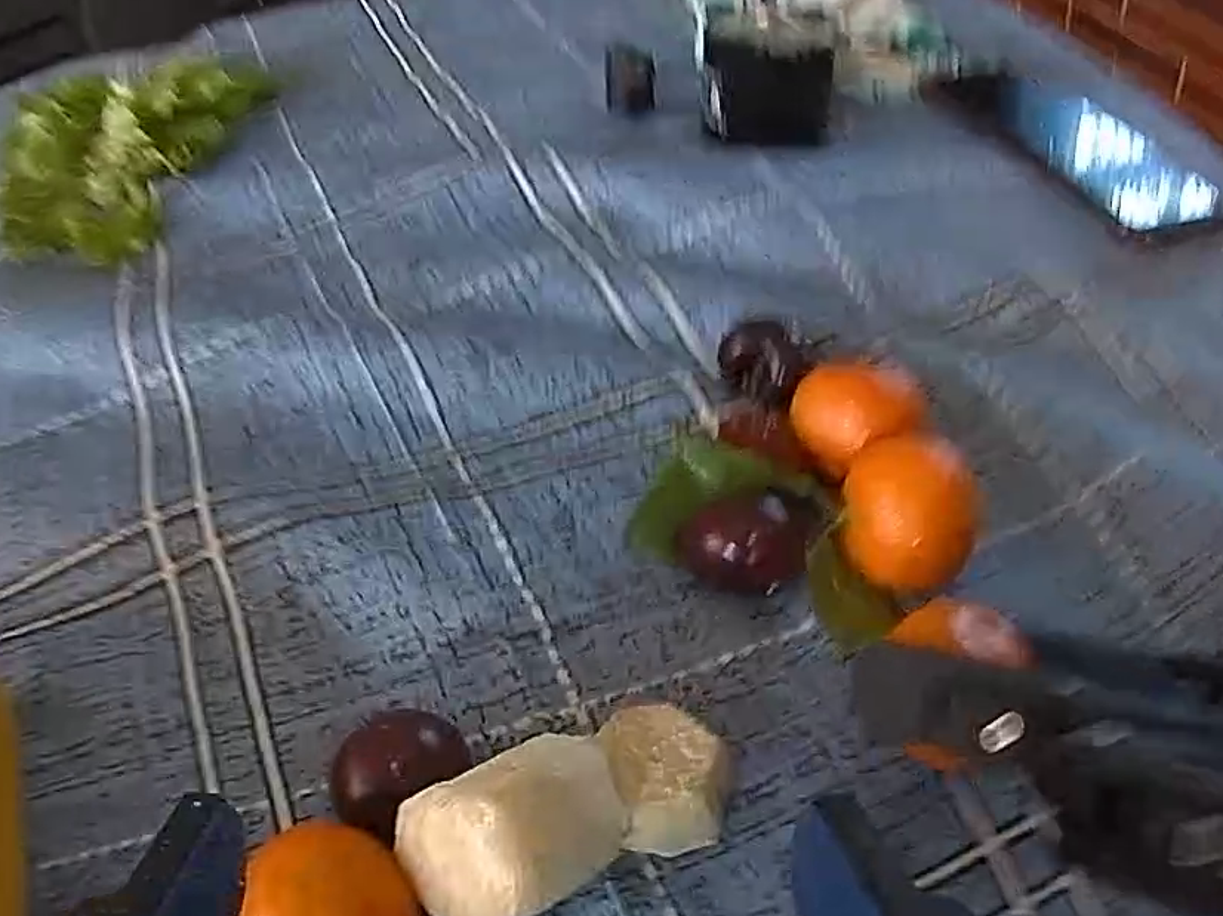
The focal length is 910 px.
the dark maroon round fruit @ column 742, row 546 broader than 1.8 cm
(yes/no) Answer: Yes
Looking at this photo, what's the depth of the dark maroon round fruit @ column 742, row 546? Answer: 20.3 cm
